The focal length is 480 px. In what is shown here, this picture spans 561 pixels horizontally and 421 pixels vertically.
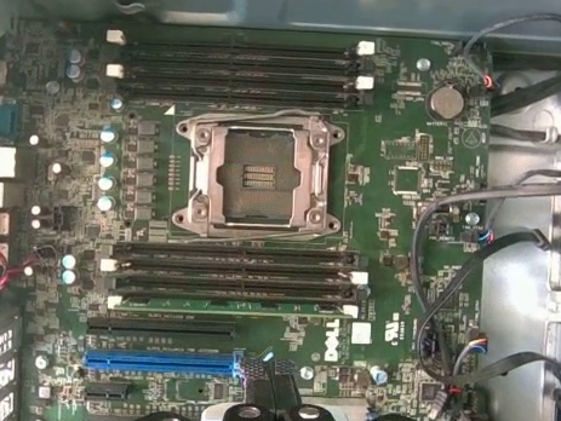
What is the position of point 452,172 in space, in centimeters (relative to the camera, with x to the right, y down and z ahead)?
(10.8, -2.4, 30.8)

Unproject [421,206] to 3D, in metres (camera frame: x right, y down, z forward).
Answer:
(0.088, -0.003, 0.306)

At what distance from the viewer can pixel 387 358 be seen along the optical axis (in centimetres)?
30.8

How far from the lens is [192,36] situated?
292mm

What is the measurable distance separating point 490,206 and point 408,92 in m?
0.088

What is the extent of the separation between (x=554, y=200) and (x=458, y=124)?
0.087 meters

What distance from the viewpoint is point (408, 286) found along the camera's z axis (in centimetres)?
30.8

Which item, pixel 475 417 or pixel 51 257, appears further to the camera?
pixel 475 417

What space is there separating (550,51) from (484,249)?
0.138 m

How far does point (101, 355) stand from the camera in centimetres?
28.6

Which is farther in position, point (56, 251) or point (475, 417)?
point (475, 417)

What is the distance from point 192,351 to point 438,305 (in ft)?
0.506

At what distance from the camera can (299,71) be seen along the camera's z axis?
29.4 centimetres

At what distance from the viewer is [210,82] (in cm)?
29.1

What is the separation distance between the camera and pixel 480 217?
1.018ft

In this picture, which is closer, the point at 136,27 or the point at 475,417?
the point at 136,27

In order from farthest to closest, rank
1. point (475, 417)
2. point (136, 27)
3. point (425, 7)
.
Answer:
point (475, 417) → point (136, 27) → point (425, 7)

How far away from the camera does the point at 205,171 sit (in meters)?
0.290

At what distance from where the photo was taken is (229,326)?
0.962 feet

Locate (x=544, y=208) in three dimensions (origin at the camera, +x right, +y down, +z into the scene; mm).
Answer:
(175, -1, 328)

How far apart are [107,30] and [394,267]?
0.764ft

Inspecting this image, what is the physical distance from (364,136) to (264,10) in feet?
0.318

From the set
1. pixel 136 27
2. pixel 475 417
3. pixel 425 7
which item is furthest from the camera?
pixel 475 417
